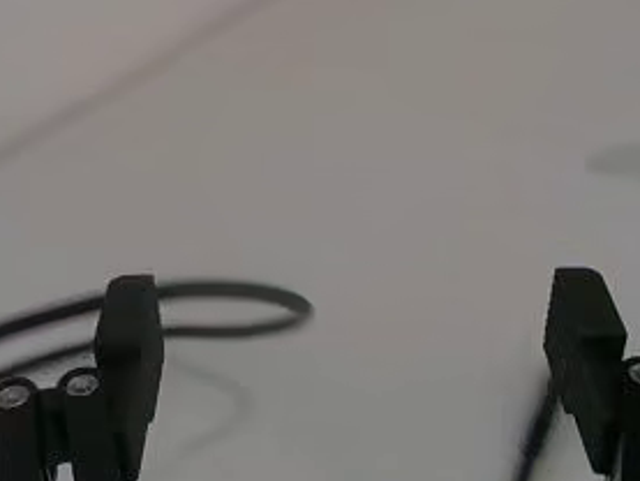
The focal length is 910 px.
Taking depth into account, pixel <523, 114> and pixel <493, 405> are 0.160 meters apart.
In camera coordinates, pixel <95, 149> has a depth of 0.470 meters.
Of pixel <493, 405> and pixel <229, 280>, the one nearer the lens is pixel <493, 405>.
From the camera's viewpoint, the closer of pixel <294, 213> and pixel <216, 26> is pixel <294, 213>.
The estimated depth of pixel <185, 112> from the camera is 0.476 meters.
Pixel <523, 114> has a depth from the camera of 0.398 meters.
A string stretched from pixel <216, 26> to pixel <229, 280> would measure 0.242 meters.
